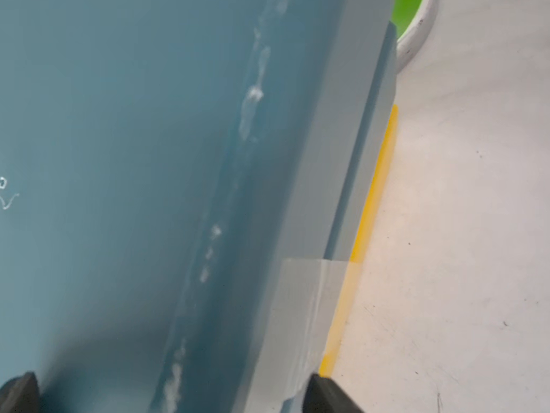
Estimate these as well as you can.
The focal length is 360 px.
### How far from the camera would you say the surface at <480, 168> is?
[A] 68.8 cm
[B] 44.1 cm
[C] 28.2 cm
[C] 28.2 cm

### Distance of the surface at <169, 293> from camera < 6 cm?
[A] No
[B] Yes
[A] No

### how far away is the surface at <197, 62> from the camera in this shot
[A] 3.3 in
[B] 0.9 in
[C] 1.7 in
[A] 3.3 in

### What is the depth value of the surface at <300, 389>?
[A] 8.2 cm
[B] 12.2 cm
[B] 12.2 cm

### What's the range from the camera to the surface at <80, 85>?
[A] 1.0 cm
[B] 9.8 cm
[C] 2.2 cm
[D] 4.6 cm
[B] 9.8 cm

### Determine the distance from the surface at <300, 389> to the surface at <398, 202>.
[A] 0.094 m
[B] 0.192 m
[B] 0.192 m

